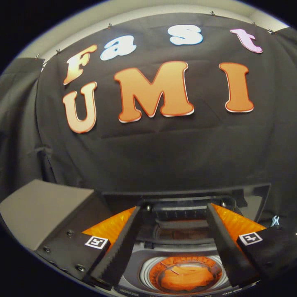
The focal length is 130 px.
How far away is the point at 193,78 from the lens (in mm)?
515

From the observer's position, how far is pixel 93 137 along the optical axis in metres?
0.73

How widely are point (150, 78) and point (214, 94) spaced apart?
0.32 meters

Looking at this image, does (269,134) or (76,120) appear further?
(76,120)

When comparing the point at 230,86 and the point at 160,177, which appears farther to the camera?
the point at 160,177

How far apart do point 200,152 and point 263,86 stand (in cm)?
56.1

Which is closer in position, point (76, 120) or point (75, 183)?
point (76, 120)

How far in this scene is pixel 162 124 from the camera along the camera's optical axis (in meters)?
0.61

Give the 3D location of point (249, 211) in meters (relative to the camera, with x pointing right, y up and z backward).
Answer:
(0.222, -0.168, -0.201)

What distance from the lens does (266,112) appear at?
461 mm

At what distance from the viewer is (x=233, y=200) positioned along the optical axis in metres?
0.21

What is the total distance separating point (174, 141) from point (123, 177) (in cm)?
38.8

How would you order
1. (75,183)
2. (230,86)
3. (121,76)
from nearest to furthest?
(230,86)
(121,76)
(75,183)

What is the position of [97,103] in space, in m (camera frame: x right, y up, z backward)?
(-0.294, 0.280, -0.663)

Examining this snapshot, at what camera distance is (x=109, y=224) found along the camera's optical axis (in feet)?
0.34

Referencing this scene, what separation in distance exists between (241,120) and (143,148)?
0.51 metres

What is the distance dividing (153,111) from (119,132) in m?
0.21

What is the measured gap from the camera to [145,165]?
0.70m

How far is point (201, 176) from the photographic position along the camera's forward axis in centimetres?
64.2

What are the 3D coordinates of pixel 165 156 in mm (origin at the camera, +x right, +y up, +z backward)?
(82, -48, -657)

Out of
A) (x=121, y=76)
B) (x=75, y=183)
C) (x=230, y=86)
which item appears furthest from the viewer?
(x=75, y=183)

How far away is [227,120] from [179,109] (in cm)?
23.7

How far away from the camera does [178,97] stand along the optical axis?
0.56 metres
